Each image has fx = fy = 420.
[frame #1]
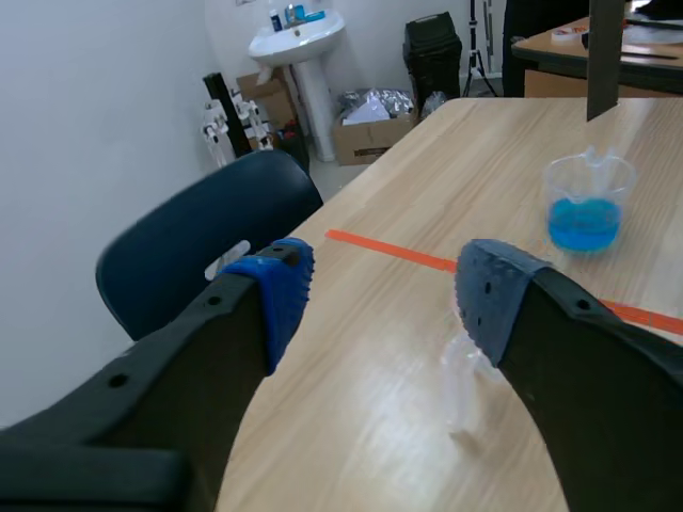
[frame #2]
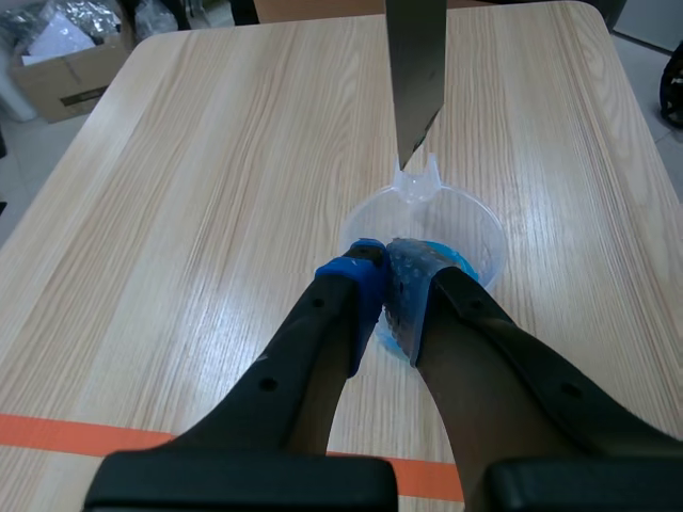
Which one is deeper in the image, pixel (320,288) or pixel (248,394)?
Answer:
Looks like pixel (320,288).
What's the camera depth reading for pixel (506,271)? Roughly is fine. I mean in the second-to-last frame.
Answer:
Approximately 11 centimeters.
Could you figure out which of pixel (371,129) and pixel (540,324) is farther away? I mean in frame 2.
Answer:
Probably pixel (371,129).
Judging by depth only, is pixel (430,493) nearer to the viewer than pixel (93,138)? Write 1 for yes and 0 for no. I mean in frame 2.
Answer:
1
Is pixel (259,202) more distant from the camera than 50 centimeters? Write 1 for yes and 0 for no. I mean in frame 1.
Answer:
1
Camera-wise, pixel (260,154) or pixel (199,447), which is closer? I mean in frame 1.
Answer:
Looks like pixel (199,447).
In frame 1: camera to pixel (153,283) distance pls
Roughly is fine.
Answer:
About 67 centimeters from the camera.
